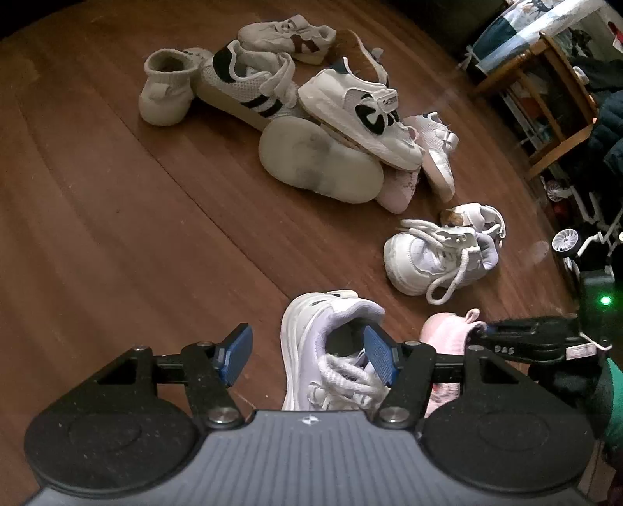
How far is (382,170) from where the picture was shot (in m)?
0.295

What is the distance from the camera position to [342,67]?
0.837ft

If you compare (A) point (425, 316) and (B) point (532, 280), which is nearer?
(A) point (425, 316)

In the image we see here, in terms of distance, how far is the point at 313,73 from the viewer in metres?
0.399

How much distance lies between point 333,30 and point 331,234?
354 millimetres

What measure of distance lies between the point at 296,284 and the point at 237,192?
0.103 metres

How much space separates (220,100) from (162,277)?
0.182 metres

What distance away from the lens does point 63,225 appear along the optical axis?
0.175m

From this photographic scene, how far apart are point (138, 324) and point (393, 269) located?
0.247 metres

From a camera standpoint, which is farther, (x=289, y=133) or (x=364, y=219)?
(x=364, y=219)

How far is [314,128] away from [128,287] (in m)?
0.222

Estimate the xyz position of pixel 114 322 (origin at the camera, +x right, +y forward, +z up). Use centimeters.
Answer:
(-15.0, 17.8, -4.9)

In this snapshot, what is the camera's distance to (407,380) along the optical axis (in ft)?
0.247

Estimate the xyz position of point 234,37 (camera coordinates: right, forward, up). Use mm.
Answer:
(-124, 349, 346)

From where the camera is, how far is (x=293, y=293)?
0.260 metres

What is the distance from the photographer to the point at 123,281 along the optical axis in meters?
0.192

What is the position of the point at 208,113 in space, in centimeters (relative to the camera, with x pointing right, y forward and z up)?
(-11.7, 28.0, 16.0)

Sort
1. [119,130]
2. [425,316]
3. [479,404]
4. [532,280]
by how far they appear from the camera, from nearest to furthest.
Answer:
[479,404], [119,130], [425,316], [532,280]

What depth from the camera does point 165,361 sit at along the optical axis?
8.6cm

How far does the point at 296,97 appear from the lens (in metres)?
0.283

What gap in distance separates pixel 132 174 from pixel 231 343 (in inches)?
8.04

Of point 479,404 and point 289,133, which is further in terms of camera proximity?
point 289,133

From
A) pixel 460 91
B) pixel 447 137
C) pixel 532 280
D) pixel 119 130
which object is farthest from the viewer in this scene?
pixel 460 91
